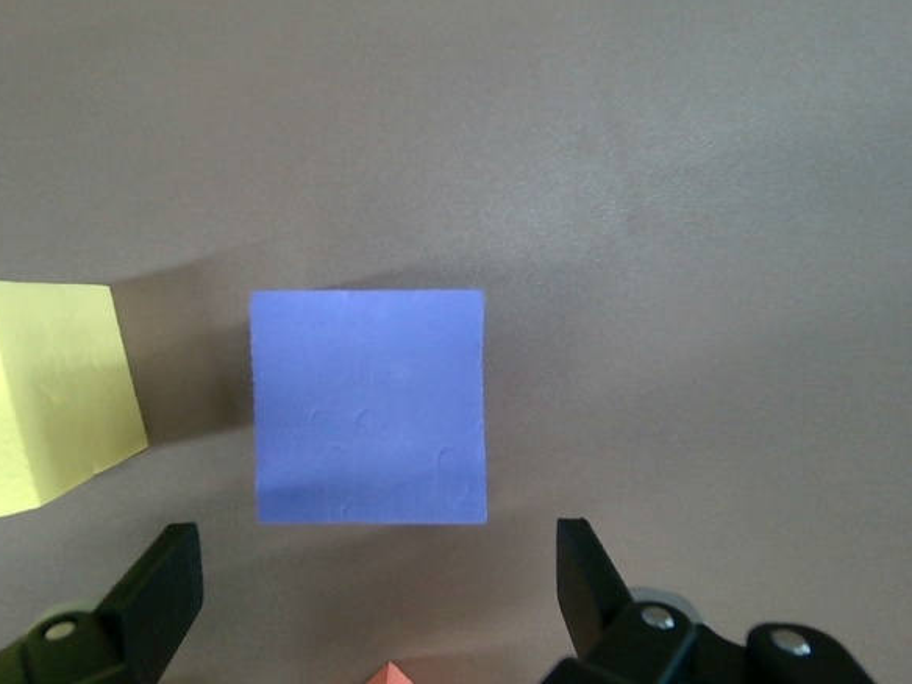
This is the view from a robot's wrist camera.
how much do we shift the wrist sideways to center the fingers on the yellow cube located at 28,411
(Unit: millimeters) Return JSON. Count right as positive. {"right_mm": -94}
